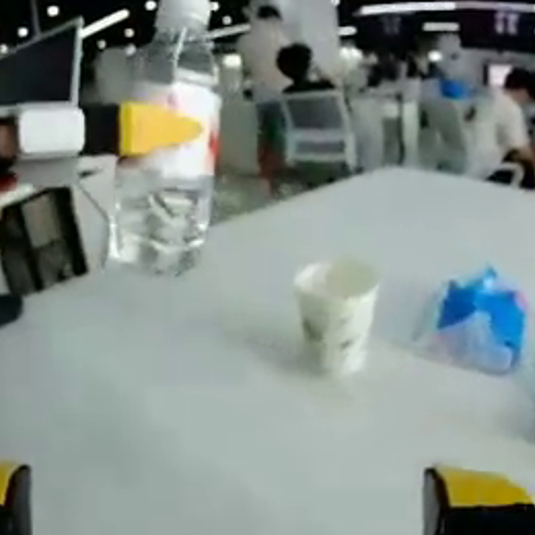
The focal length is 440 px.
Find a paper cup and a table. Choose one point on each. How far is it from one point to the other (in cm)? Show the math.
Paper cup: pixel (336, 309), depth ≈ 32.6 cm
Table: pixel (235, 414), depth ≈ 33.1 cm
Offset in the image plane ≈ 11.3 cm
Depth offset = 33.1 - 32.6 = 0.5 cm
Distance = √(offset in the image plane² + depth offset²) = √(11.3² + 0.5²) = 11.3 cm
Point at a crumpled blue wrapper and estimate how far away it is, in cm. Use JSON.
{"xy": [476, 322], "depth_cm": 33.0}
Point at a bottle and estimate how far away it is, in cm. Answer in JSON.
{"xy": [167, 157], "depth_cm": 23.8}
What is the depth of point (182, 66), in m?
0.228
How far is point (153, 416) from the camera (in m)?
0.336
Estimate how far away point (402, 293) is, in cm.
47.9
